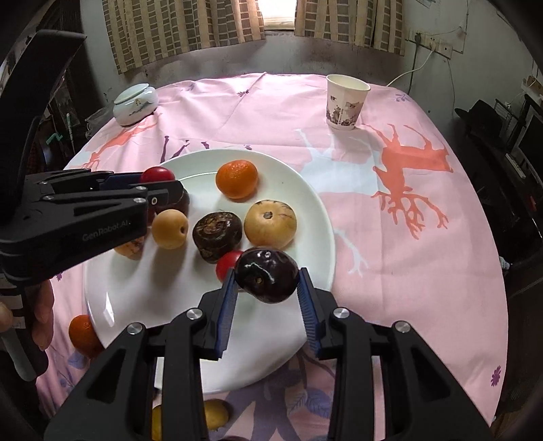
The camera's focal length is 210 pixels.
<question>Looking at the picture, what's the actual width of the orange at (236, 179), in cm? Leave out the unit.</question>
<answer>4.5</answer>
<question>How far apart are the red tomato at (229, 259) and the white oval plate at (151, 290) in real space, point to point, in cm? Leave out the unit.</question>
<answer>9.2</answer>
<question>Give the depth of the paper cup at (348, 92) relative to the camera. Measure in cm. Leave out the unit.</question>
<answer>24.7</answer>
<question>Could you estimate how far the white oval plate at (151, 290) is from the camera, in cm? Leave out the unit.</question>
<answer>17.3</answer>
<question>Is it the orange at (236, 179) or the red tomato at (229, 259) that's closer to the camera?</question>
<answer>red tomato</answer>
